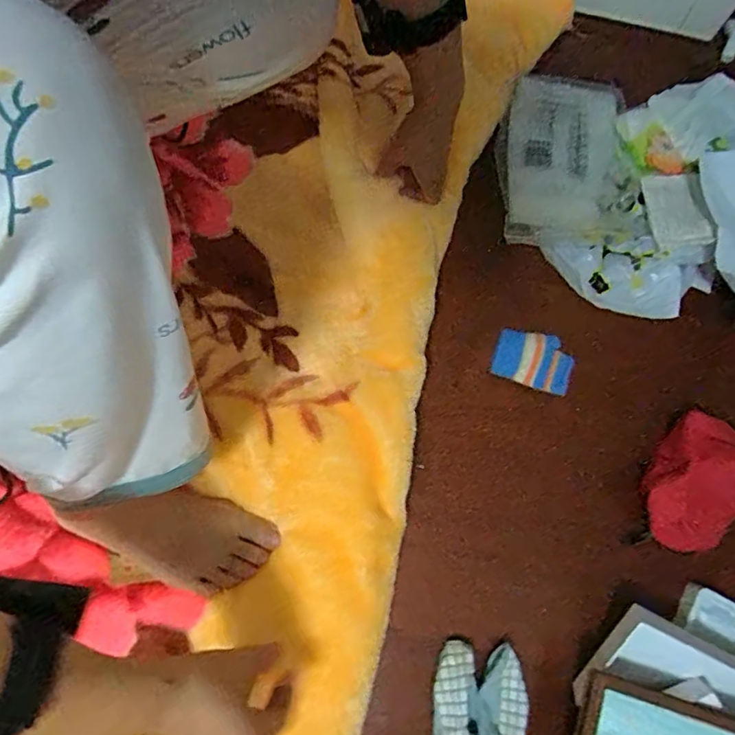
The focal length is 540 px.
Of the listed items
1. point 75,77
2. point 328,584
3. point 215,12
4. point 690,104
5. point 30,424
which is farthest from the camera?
point 690,104

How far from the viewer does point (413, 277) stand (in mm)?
527

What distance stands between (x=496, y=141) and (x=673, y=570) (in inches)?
18.99

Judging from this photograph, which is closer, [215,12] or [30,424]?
[30,424]

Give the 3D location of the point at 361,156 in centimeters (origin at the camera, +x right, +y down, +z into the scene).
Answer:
(-0.6, -22.3, 57.6)

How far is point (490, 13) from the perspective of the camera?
643 millimetres

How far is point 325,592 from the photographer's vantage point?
0.486 meters

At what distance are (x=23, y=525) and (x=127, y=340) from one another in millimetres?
349

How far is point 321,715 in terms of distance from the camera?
0.465m

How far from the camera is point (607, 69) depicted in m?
0.640

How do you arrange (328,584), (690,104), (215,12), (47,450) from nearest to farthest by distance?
(47,450) < (215,12) < (328,584) < (690,104)

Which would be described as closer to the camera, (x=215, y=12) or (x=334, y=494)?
(x=215, y=12)

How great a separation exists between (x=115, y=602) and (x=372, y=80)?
596 mm

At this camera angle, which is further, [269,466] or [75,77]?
[269,466]

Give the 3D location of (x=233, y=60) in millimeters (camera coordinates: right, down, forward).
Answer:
(-100, -228, 403)

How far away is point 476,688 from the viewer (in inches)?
19.39

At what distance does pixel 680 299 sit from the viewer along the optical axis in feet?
1.863

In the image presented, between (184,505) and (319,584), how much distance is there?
0.486ft

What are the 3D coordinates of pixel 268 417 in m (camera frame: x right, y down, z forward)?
(-0.097, 0.049, 0.532)

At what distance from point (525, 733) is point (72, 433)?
0.463 meters

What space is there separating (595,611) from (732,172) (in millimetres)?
434

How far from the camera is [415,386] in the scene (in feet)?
1.667

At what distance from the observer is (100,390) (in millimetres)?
269
